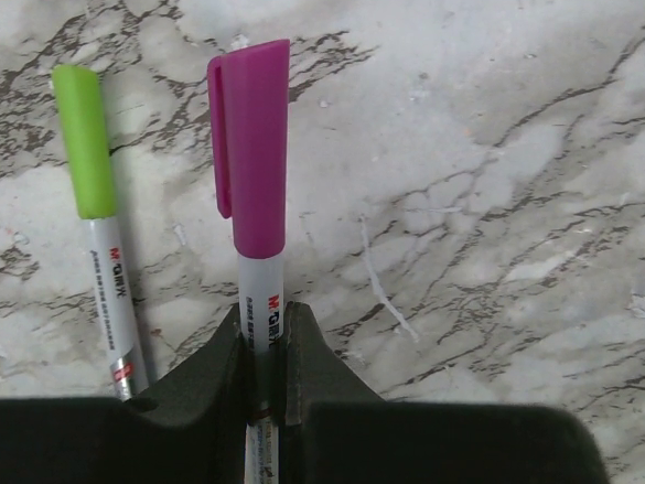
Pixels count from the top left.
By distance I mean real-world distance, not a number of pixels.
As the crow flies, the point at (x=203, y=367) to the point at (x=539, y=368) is 11.4cm.
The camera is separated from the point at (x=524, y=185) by 14.6cm.
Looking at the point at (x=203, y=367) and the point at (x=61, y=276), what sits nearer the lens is the point at (x=203, y=367).
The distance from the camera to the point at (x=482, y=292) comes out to 15.1cm.
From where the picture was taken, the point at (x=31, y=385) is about 15.2cm away.
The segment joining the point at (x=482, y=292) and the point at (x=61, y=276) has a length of 13.4cm.
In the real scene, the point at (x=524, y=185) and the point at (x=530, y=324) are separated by 4.4cm, point to point.
